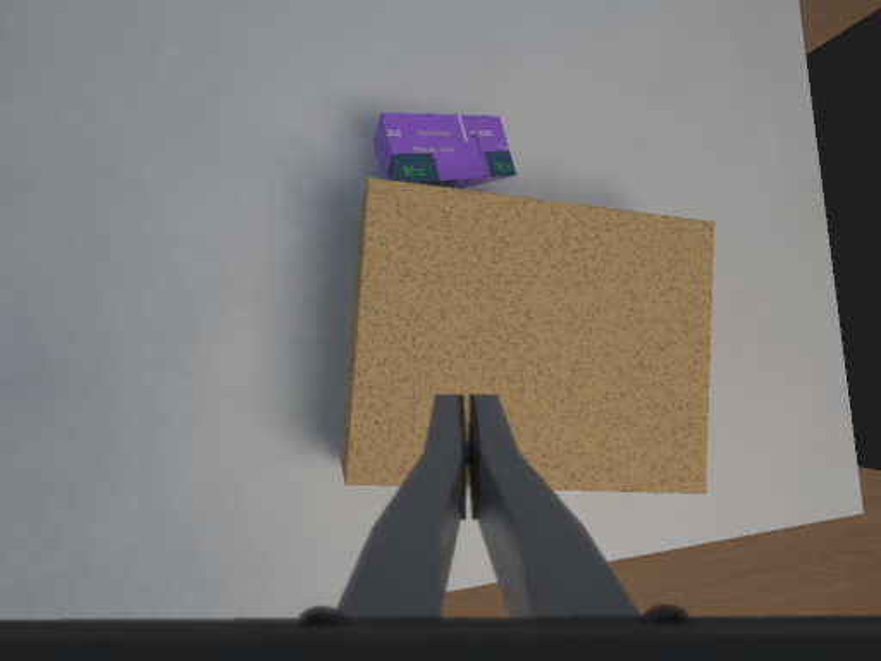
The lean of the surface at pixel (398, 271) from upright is 90°.
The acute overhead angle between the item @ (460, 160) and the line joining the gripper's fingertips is 16°.
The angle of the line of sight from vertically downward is 12°.
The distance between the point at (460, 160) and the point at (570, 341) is 17 centimeters.
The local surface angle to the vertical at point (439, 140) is 62°.
